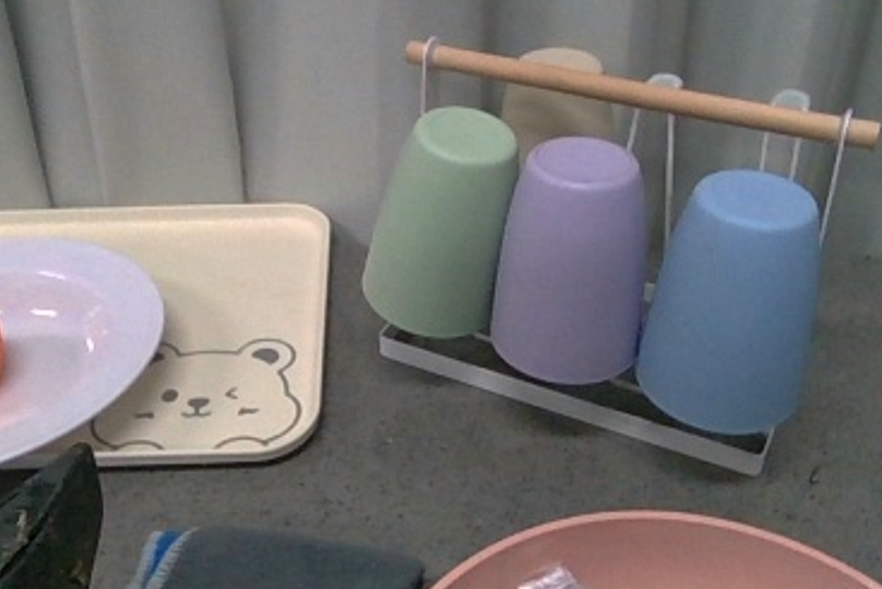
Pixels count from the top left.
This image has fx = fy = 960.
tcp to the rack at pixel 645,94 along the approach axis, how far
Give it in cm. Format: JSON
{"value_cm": 38.4}

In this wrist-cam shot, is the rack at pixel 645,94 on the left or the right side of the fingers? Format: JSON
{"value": "right"}

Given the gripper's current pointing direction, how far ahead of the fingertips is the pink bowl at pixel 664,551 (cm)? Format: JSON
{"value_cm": 15.4}

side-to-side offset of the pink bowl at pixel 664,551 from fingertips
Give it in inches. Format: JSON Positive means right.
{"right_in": 3.2}

